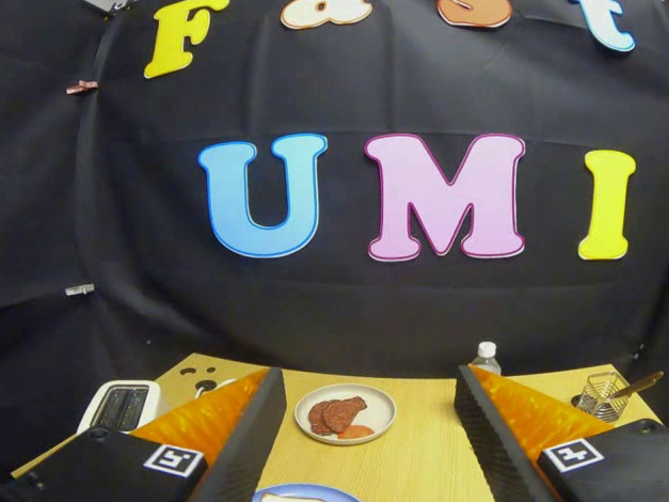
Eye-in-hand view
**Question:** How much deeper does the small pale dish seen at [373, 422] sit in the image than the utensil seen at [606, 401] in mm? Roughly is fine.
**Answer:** 178 millimetres

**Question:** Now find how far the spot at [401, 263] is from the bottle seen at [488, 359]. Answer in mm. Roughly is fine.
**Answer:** 334 millimetres

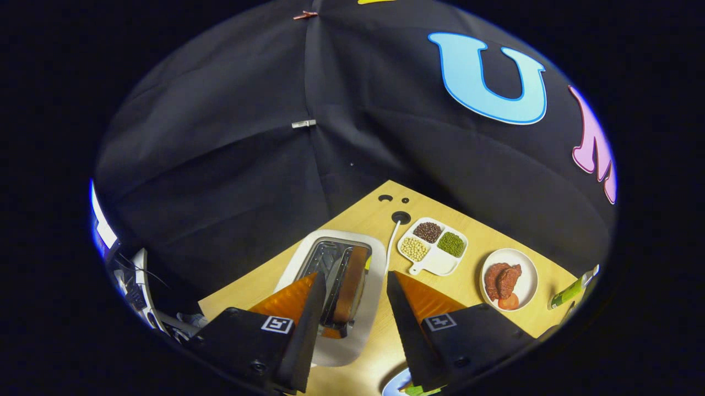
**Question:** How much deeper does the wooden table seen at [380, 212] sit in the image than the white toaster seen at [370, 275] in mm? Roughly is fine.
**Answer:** 333 millimetres

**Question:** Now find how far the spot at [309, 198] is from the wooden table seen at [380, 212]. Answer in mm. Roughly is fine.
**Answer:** 455 millimetres

